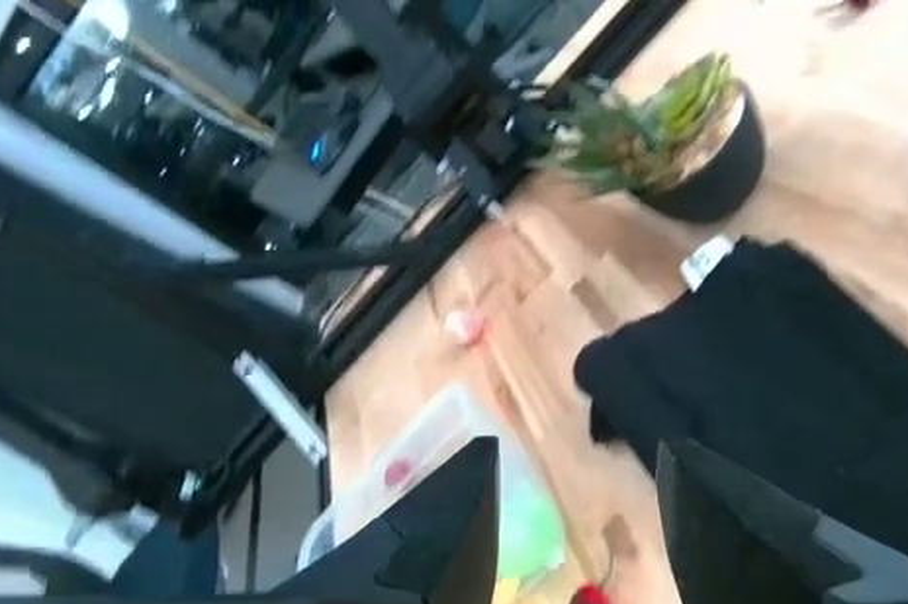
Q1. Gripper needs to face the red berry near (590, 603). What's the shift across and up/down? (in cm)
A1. 2.3 right / 19.3 down

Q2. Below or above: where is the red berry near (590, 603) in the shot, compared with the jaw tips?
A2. below

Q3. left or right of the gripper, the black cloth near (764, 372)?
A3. right

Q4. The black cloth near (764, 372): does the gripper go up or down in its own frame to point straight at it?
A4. down

